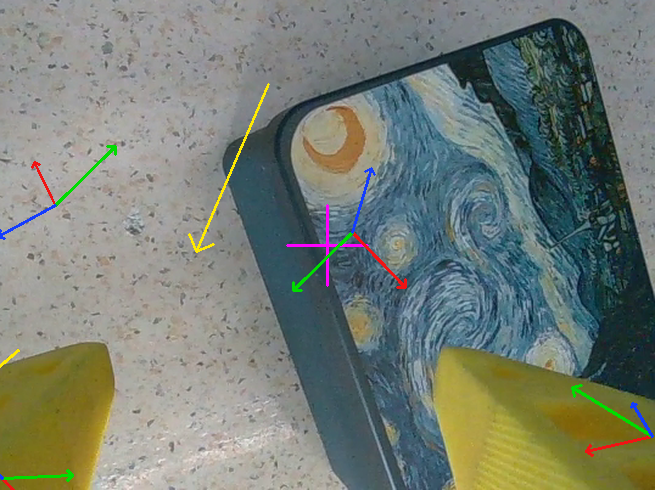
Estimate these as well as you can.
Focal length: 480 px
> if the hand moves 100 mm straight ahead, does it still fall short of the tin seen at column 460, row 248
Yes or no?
no
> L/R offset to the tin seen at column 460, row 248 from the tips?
61 mm to the right
